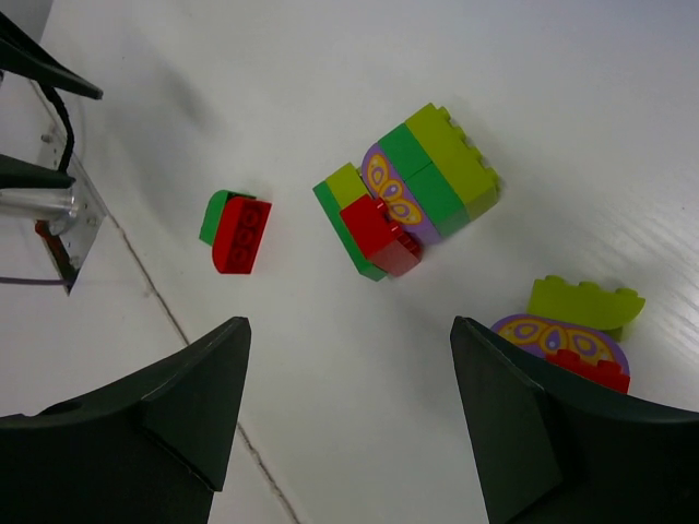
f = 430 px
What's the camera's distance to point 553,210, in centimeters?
That's 23.4 centimeters.
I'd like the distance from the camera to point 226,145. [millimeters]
384 millimeters, roughly.
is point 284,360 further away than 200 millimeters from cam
yes
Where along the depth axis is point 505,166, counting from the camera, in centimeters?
Point 505,166 sits about 24.9 centimeters away.
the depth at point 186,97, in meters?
It's about 0.419 meters away.
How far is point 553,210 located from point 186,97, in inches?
Close to 14.1 inches.
